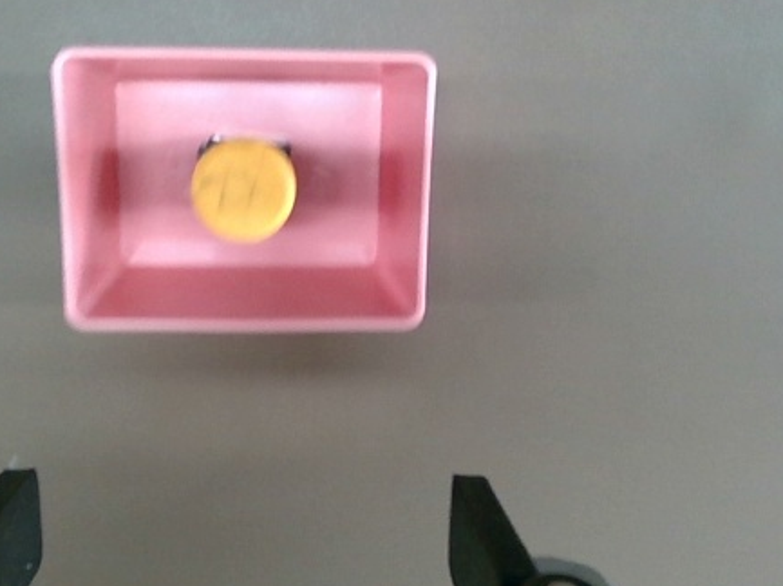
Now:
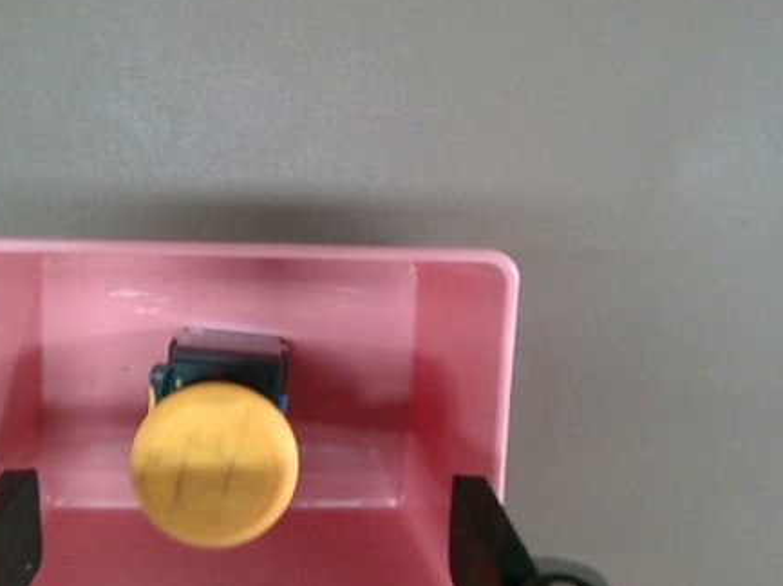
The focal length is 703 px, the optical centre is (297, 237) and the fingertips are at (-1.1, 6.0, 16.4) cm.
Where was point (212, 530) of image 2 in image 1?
[242, 228]
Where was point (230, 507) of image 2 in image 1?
[253, 213]
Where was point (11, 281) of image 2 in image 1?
[101, 96]
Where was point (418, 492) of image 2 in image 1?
[383, 252]
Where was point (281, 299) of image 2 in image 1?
[283, 111]
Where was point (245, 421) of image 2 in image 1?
[261, 158]
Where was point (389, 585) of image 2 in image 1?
[360, 297]
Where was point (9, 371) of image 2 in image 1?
[100, 160]
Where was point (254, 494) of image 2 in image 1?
[267, 205]
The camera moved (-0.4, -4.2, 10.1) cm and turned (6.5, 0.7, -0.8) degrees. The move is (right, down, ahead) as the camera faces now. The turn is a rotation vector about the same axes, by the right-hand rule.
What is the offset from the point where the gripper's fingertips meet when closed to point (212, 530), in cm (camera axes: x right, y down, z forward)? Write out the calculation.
Same point in image 1: (242, 228)
Lens distortion: small
Corrected for the turn = (242, 228) rotated by (-6.5, -0.7, 0.8) degrees = (233, 307)
Shift in y = 307 - 530 = -223 px
Pixels from centre = 307 - 237 = 70 px
Depth = (focal length · move down - pixels from centre · move ahead) / shift = (703 · (-4.2) - 70 · 10.1) / (-223) = (-2952.6 - 707) / (-223) = -3659.6 / (-223) = 16.4 cm
Right of the camera = (x - centre x) · depth / focal length = (212 - 297) · 16.4 / 703 = -2.0 cm
Down from the camera = (y - centre y) · depth / focal length = (530 - 237) · 16.4 / 703 = 6.8 cm
From the fingertips = (right, down, depth) - fingertips = (-2.0, 6.8, 16.4) - (-1.1, 6.0, 16.4) = (-0.9, 0.8, 0.0) cm
Between the fingers? yes
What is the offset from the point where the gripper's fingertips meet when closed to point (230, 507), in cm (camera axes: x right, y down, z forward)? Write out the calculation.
Same point in image 1: (253, 213)
Lens distortion: small
Corrected for the turn = (253, 213) rotated by (-6.5, -0.7, 0.8) degrees = (244, 292)
Shift in y = 292 - 507 = -215 px
Pixels from centre = 292 - 237 = 55 px
Depth = (focal length · move down - pixels from centre · move ahead) / shift = (703 · (-4.2) - 55 · 10.1) / (-215) = (-2952.6 - 555.5) / (-215) = -3508.1 / (-215) = 16.3 cm
Right of the camera = (x - centre x) · depth / focal length = (230 - 297) · 16.3 / 703 = -1.6 cm
Down from the camera = (y - centre y) · depth / focal length = (507 - 237) · 16.3 / 703 = 6.3 cm
From the fingertips = (right, down, depth) - fingertips = (-1.6, 6.3, 16.3) - (-1.1, 6.0, 16.4) = (-0.5, 0.3, -0.1) cm
Between the fingers? yes
